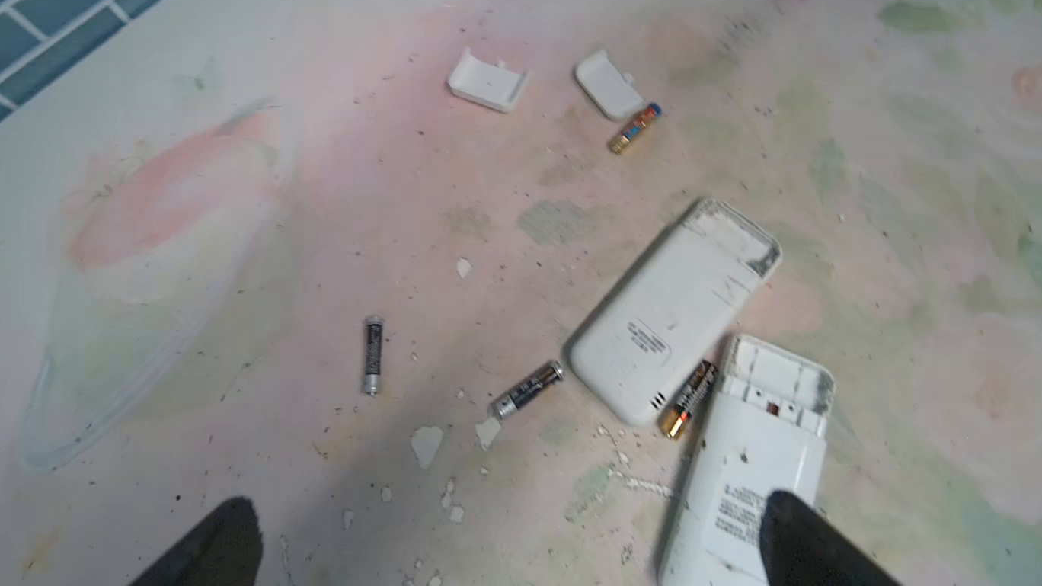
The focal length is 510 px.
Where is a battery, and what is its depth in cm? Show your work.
Location: (551, 373)
Edge pixels: (493, 414), (562, 365)
Size in pixels = sqrt((562 - 493)**2 + (414 - 365)**2) = 85 px
Physical size ~ 4.5 cm
Distance = focal length * physical size / size in pixels = 510 * 4.5 / 85 = 27.0 cm
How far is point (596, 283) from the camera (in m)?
0.315
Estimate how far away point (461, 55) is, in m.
0.406
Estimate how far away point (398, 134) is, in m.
0.383
